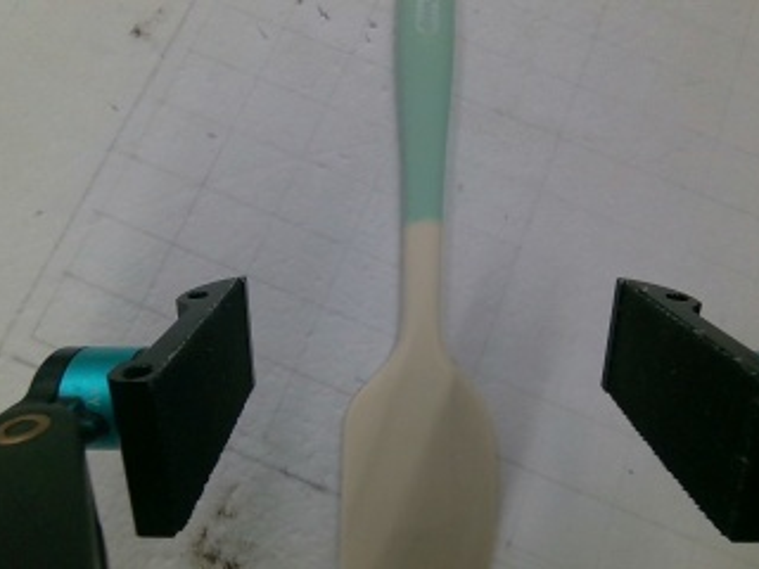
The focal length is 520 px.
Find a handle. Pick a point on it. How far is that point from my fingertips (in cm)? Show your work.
Where the fingertips would meet: at (423, 318), depth ≈ 11.4 cm
Handle: at (416, 112), depth ≈ 16.2 cm
Forward = object depth - fingertip depth = 16.2 - 11.4 = 4.8 cm
Right of the fingertips ≈ 0.2 cm
Down from the fingertips ≈ -6.2 cm
Distance = √(forward² + right² + down²) = √(4.8² + 0.2² + (-6.2)²) = 7.8 cm
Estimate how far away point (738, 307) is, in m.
0.154
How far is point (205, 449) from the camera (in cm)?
8.1
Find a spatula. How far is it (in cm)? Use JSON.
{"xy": [418, 468], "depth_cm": 14.0}
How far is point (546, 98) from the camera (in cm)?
16.5
